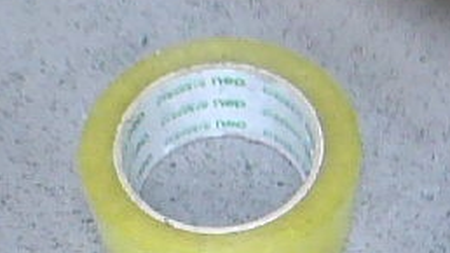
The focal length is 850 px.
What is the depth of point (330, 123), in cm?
33.5
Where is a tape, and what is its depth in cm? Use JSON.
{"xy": [217, 88], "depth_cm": 36.5}
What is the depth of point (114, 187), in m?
0.325
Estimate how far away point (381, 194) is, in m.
0.371
